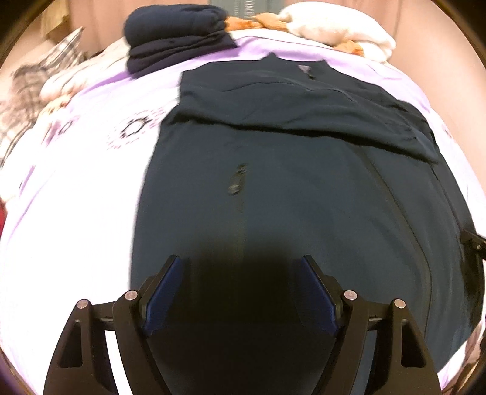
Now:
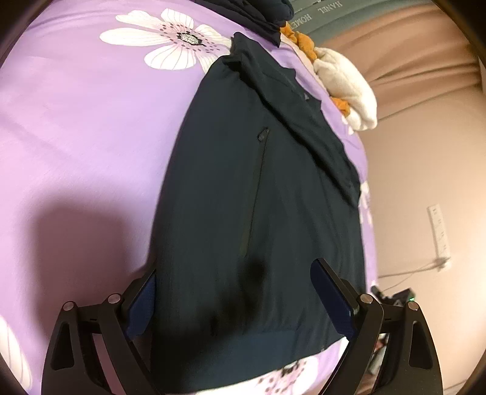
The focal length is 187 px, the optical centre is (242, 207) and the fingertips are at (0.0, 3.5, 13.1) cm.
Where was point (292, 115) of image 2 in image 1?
[280, 113]
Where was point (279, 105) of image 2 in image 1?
[255, 116]
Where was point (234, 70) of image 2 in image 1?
[185, 121]
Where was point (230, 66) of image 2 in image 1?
[178, 121]
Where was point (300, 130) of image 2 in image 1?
[301, 122]
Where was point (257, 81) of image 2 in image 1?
[210, 113]
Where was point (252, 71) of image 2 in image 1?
[199, 108]
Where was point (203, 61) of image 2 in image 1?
[149, 142]
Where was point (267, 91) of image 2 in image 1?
[232, 112]
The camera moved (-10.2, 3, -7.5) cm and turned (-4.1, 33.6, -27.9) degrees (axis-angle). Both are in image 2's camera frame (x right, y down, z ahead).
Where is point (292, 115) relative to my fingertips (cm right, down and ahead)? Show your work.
Same point in image 1: (280, 113)
Lens distortion: significant, but it mostly cancels in the depth
Corrected for the turn = (280, 113) rotated by (4.1, -33.6, 27.9) degrees = (216, 100)
Shift in x = 216 - 292 = -76 px
Pixels from centre = 216 - 242 = -26 px
Depth = (focal length * move right - pixels from centre * move ahead) / shift = (187 * (-10.2) - (-26) * (-7.5)) / (-76) = (-1907.4 - 195) / (-76) = -2102.4 / (-76) = 27.7 cm
Right of the camera: about 8.3 cm
Down from the camera: about -15.3 cm
Offset = (right, down, depth) - fingertips = (8.3, -15.3, 27.7) - (0.0, 3.5, 13.1) = (8.3, -18.8, 14.6) cm
Is that point where the fingertips would close? no
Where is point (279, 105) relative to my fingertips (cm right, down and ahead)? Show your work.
Same point in image 1: (255, 116)
Lens distortion: significant, but it mostly cancels in the depth
Corrected for the turn = (255, 116) rotated by (4.1, -33.6, 27.9) degrees = (193, 83)
Shift in x = 193 - 279 = -86 px
Pixels from centre = 193 - 242 = -49 px
Depth = (focal length * move right - pixels from centre * move ahead) / shift = (187 * (-10.2) - (-49) * (-7.5)) / (-86) = (-1907.4 - 367.5) / (-86) = -2274.9 / (-86) = 26.5 cm
Right of the camera: about 6.0 cm
Down from the camera: about -16.4 cm
Offset = (right, down, depth) - fingertips = (6.0, -16.4, 26.5) - (0.0, 3.5, 13.1) = (6.0, -19.9, 13.4) cm
Is that point where the fingertips would close? no
